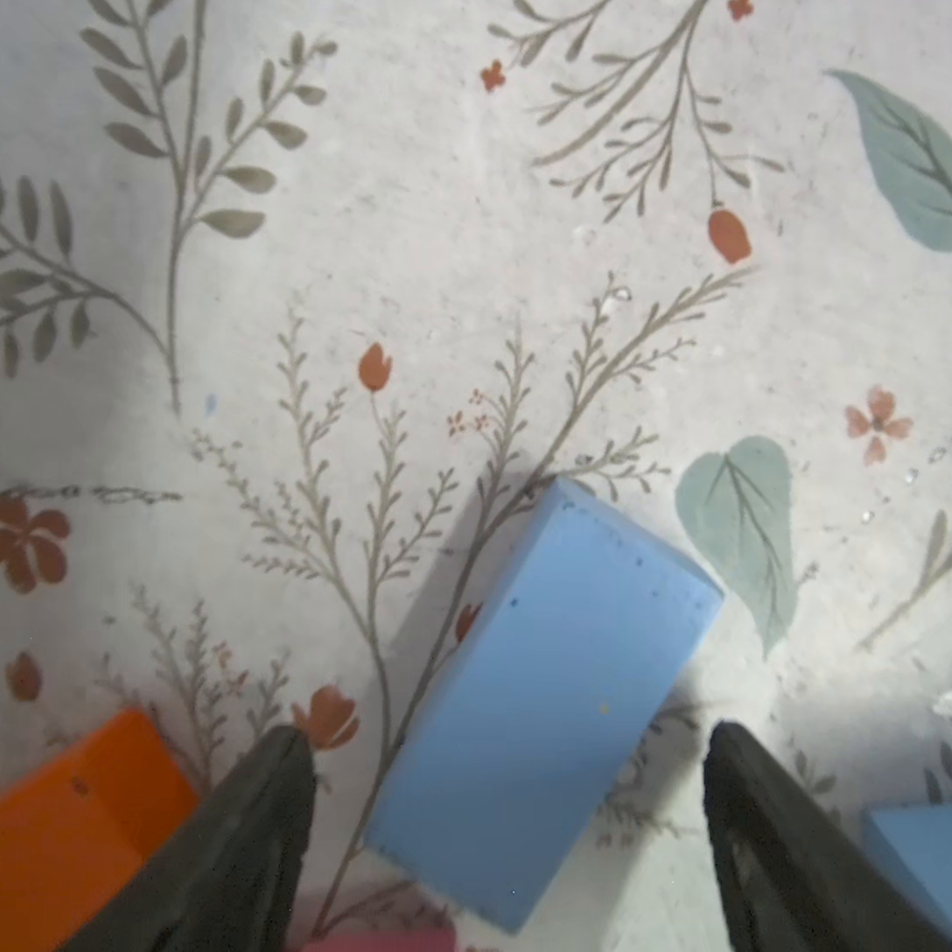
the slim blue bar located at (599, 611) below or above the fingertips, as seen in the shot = above
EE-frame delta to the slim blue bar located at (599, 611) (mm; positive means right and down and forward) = 12, -22, 7
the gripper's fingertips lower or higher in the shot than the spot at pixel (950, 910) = higher
